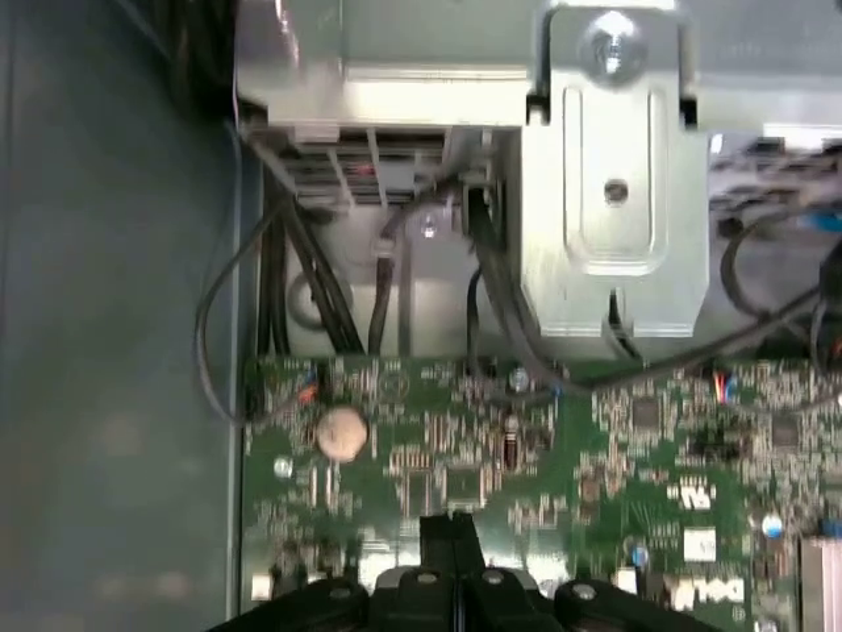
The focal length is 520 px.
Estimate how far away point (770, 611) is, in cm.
20.9
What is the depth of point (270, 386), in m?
0.209
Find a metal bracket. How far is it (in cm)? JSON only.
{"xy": [612, 165], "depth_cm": 13.1}
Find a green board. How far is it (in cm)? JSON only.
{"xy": [686, 499], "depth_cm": 21.0}
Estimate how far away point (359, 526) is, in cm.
20.8
